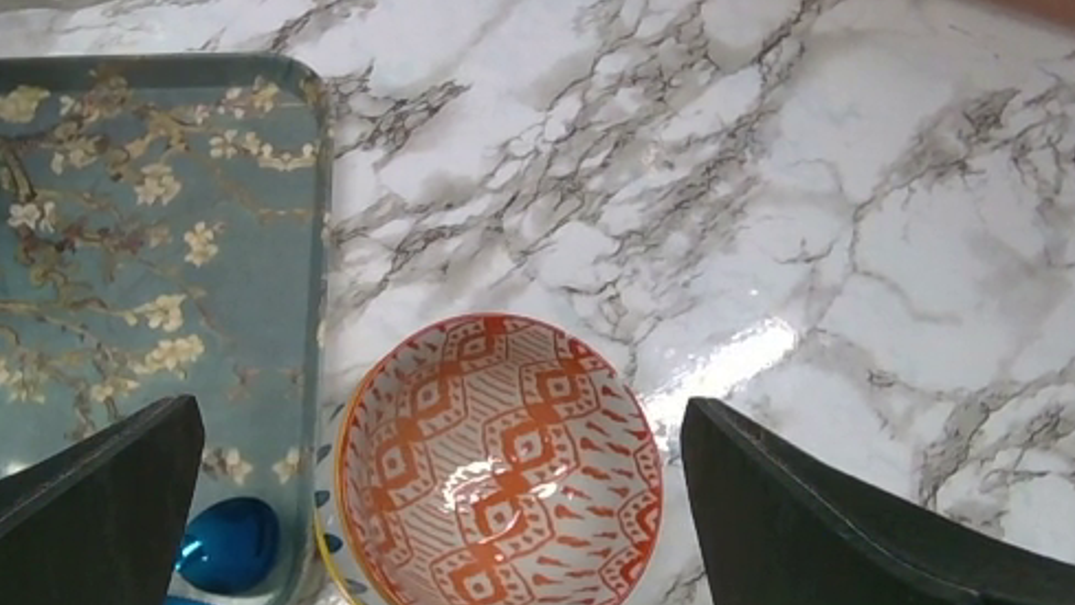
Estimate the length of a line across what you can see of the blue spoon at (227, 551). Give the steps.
Actual span: about 3.8 cm
Edge pixels: (227, 500), (227, 595)
Span in the image = 595 - 500 = 95 px
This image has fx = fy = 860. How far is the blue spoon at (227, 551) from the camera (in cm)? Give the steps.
Depth = focal length * actual span / span in the image = 860 * 3.8 / 95 = 34.4 cm
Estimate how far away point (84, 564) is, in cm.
10.6
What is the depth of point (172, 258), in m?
0.429
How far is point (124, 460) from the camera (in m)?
0.118
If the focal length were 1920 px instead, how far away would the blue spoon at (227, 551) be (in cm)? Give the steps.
Depth = focal length * actual span / span in the image = 1920 * 3.8 / 95 = 76.8 cm
